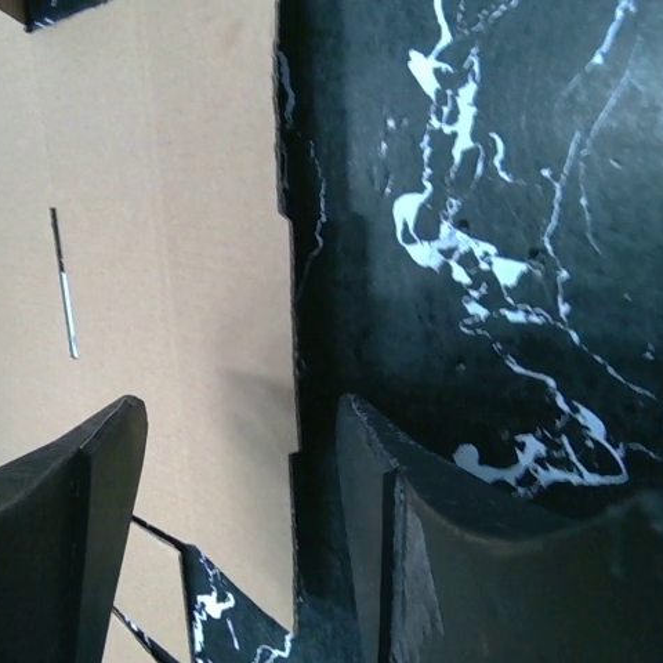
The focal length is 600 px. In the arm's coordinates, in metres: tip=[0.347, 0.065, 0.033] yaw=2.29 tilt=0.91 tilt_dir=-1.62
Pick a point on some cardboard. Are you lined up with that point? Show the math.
Cardboard: pixel (98, 118)
Spot straight below the gripper: (290, 386)
Gap right in the image ≈ -0.081 m
Gap up in the image ≈ 0.072 m
Image right, in the arm's axes = (cos(yaw), sin(yaw)) = (cos(2.29), sin(2.29)) = (-0.659, 0.752)
Image up, in the arm's axes = (-sin(yaw), cos(yaw)) = (-0.752, -0.659)
Move = gap right × image right + gap up × image up = -0.081 × (-0.659, 0.752) + 0.072 × (-0.752, -0.659) = (-0.001, -0.108) m
New position = tip + move = (0.347, 0.065) + (-0.001, -0.108) = (0.346, -0.043) m
Distance to move = √((-0.001)² + (-0.108)²) = 0.108 m
Lined up (within 0.02 m)? 0.108 ≥ 0.02, so no
